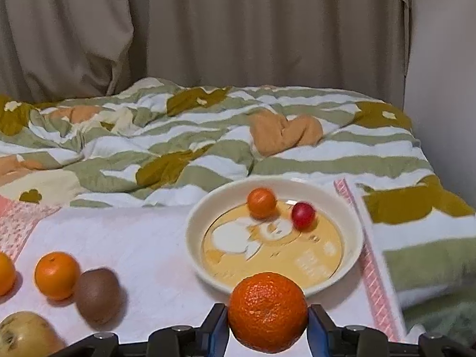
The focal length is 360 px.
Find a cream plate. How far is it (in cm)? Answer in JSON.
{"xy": [208, 211], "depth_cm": 43.3}
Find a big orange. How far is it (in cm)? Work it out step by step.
Position in the image: (268, 312)
Edges: (267, 272), (267, 352)
Size in the image = 352 - 272 = 80 px
Actual size ≈ 3.2 cm
Depth = focal length * actual size / size in the image = 360 * 3.2 / 80 = 14.4 cm
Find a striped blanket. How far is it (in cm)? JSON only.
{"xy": [189, 144], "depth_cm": 96.4}
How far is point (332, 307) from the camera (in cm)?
34.9
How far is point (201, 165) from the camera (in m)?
0.802
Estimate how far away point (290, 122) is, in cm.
103.2
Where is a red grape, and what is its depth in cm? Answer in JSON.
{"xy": [302, 215], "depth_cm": 41.9}
